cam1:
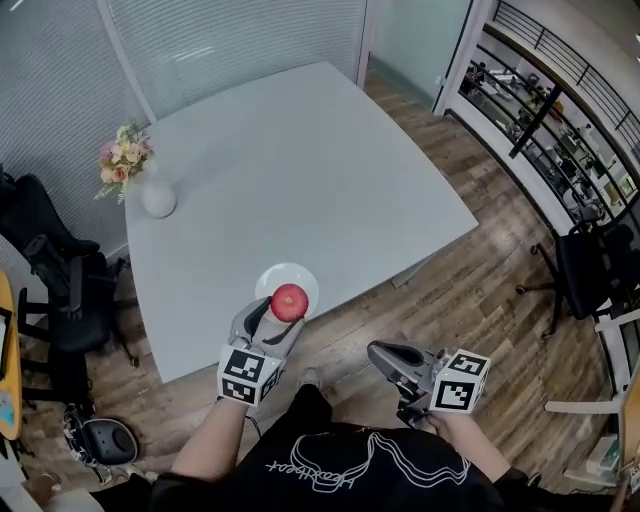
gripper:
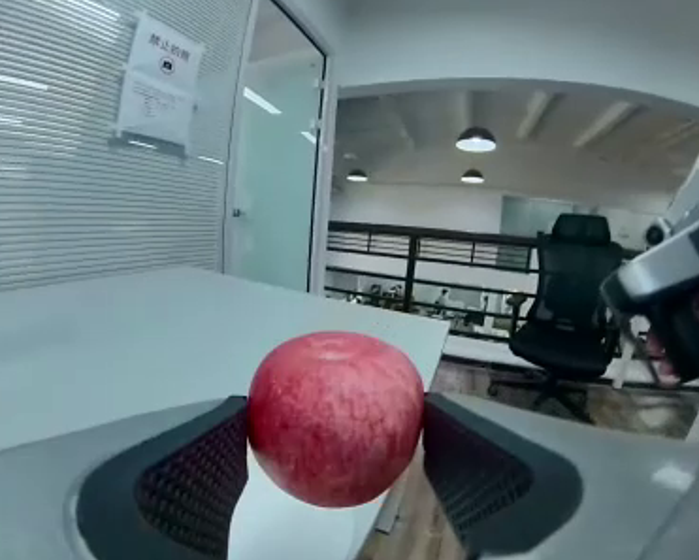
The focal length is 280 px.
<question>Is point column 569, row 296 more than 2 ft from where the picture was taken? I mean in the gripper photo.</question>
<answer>Yes.</answer>
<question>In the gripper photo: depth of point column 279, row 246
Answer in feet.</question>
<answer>6.2 ft.</answer>
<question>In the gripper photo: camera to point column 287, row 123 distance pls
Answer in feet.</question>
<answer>5.6 ft.</answer>
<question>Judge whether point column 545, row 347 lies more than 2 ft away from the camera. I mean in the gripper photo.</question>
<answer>Yes.</answer>
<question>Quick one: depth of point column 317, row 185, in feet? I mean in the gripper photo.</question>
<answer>7.1 ft.</answer>
